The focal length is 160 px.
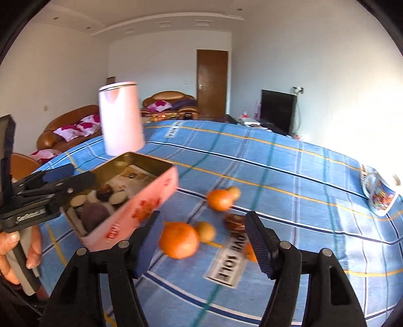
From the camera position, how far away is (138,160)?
32.2cm

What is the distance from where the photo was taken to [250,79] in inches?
100.31

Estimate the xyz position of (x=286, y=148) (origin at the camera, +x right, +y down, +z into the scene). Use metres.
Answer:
(0.220, -0.066, 0.364)

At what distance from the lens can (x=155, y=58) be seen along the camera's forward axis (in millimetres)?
3204

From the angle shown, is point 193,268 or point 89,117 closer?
point 193,268

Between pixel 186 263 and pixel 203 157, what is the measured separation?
10.87 inches

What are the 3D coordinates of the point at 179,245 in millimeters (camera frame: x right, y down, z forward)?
(-26, 78, 153)

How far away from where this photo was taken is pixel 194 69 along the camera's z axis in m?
3.55

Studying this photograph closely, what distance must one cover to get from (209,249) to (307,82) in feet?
5.76

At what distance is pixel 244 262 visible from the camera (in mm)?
160

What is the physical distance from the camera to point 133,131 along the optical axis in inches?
16.37

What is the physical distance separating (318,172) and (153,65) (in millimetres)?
4496

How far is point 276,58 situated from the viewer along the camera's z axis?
1531 millimetres

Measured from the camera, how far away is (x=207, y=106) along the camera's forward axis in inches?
165.79

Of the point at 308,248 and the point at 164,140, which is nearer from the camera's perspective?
the point at 308,248

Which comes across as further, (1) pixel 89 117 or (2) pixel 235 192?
(1) pixel 89 117

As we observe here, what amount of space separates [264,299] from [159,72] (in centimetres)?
456.9
